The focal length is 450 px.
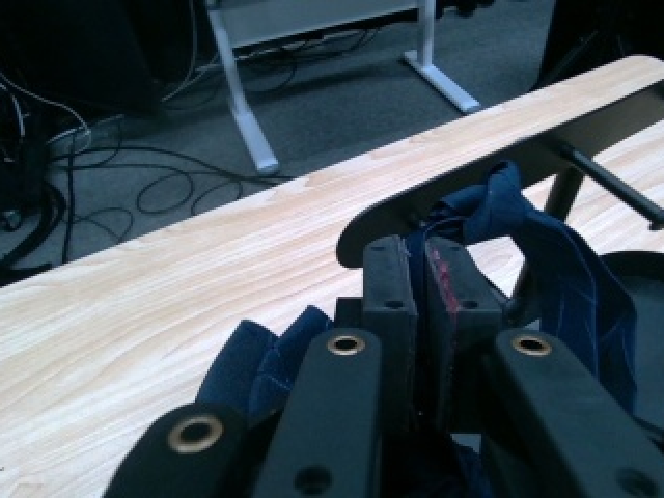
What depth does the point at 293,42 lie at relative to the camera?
1893 millimetres

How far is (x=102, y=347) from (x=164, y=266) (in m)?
0.078

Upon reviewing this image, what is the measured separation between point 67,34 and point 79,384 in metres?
1.398

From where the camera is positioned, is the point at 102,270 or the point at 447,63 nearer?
the point at 102,270

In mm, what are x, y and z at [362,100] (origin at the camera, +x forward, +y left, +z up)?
(1628, -112, 537)

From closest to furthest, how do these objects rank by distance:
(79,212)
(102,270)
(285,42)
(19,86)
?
(102,270) → (79,212) → (19,86) → (285,42)

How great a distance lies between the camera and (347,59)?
5.993 ft

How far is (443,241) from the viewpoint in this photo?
10.8 centimetres

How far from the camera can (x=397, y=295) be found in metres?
0.083

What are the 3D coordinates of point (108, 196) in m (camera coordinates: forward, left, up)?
(1.421, 0.674, 0.161)

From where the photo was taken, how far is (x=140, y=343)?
340 millimetres

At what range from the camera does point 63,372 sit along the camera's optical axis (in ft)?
1.086

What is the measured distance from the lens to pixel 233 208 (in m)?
0.424

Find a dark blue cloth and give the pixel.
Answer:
[561, 281]

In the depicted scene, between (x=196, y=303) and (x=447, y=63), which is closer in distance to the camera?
(x=196, y=303)

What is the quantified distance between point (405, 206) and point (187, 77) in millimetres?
1829

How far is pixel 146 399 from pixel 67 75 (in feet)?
5.034

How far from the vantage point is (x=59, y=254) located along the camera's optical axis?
4.209 feet
